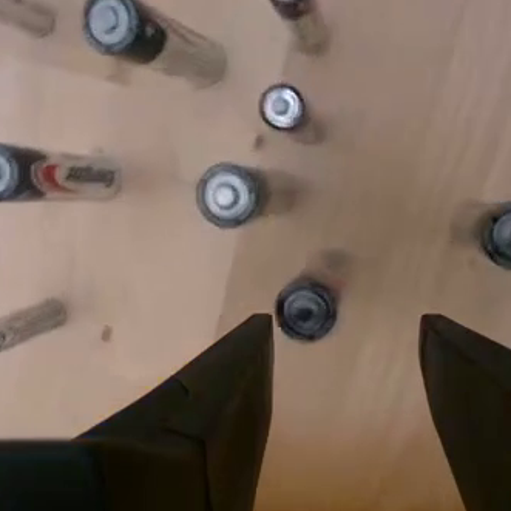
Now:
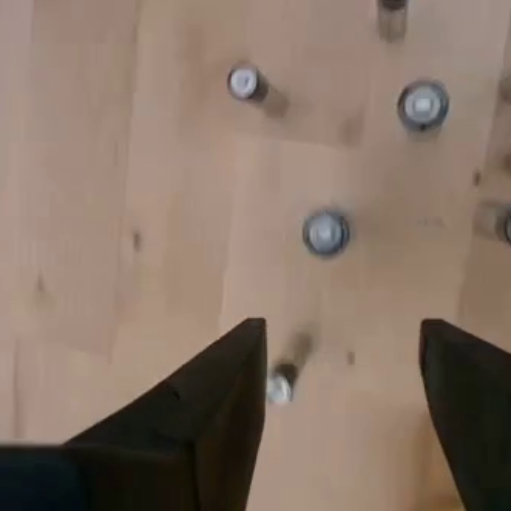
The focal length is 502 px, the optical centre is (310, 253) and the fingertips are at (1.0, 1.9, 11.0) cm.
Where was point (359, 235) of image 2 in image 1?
[124, 188]
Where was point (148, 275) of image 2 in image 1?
out of view
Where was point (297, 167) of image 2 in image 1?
[60, 99]
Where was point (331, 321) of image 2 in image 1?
[86, 287]
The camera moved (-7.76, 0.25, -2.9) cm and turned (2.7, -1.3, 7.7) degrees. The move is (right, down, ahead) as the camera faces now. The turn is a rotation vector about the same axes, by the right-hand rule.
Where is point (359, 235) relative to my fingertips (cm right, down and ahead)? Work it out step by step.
In image 1: (124, 188)
Lens distortion: small
With the camera's turn undone = (124, 188) rotated by (-2.7, 1.3, -7.7) degrees = (132, 237)
Parallax in x = 132 − 359 = -227 px
Pixels from centre = 132 − 310 = -178 px
Depth = (focal length × move right − pixels from centre × move ahead) / parallax = (502 × (-7.76) − (-178) × (-2.9)) / (-227) = (-3895.52 − 516.2) / (-227) = -4411.72 / (-227) = 19.4 cm
Right of the camera = (x − centre x) × depth / focal length = (359 − 310) × 19.4 / 502 = 1.9 cm
Down from the camera = (y − centre y) × depth / focal length = (235 − 253) × 19.4 / 502 = -0.7 cm
From the fingertips = (right, down, depth) − fingertips = (1.9, -0.7, 19.4) − (1.0, 1.9, 11.0) = (0.9, -2.6, 8.4) cm
Is that point where the fingertips would close? no
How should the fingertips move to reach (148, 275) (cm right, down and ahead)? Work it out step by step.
In image 1: out of view, so can't triangulate
Estimated depth ≈ 21.0 cm
Right of the camera = (x − centre x) × depth / focal length = (148 − 310) × 21.0 / 502 = -6.8 cm
Down from the camera = (y − centre y) × depth / focal length = (275 − 253) × 21.0 / 502 = 0.9 cm
From the fingertips = (right, down, depth) − fingertips = (-6.8, 0.9, 21.0) − (1.0, 1.9, 11.0) = (-7.8, -1.0, 10.0) cm
Is that point where the fingertips would close? no
